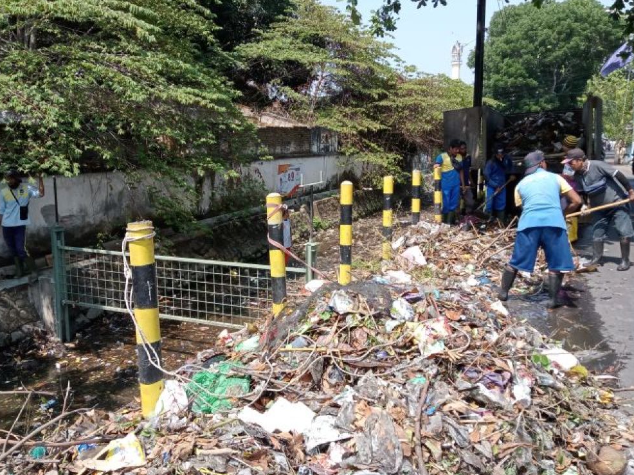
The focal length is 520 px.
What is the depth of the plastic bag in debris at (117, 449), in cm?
246.9
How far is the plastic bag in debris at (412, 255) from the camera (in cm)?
688.7
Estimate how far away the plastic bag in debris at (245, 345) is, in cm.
351.6
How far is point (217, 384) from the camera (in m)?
2.908
